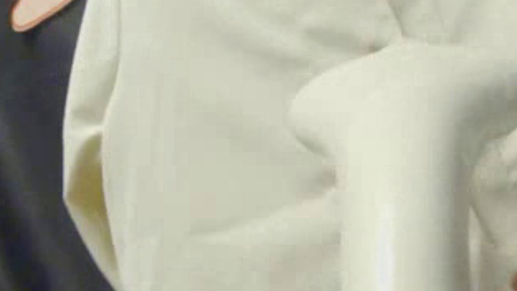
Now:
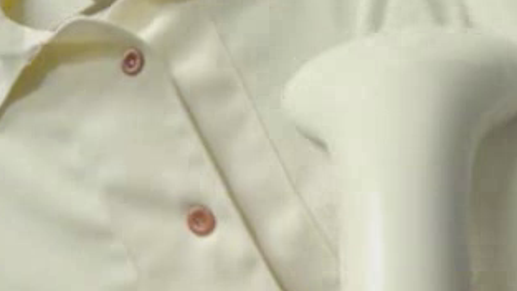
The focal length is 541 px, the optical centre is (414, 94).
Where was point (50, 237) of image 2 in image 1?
[245, 60]
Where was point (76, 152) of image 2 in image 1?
[284, 1]
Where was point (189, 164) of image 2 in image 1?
[379, 19]
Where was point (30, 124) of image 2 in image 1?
out of view
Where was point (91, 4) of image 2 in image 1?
out of view
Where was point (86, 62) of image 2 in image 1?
out of view
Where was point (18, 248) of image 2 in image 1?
[211, 68]
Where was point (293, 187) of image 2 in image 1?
[450, 44]
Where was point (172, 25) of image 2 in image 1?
out of view
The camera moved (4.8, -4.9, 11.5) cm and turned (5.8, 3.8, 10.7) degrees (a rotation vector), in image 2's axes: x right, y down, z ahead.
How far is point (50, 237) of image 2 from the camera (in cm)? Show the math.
Same point in image 1: (245, 60)
Lens distortion: too large to triangulate
Estimated depth: about 21.2 cm
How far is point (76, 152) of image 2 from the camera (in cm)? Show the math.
Same point in image 1: (284, 1)
Lens distortion: too large to triangulate
Estimated depth: about 22.7 cm
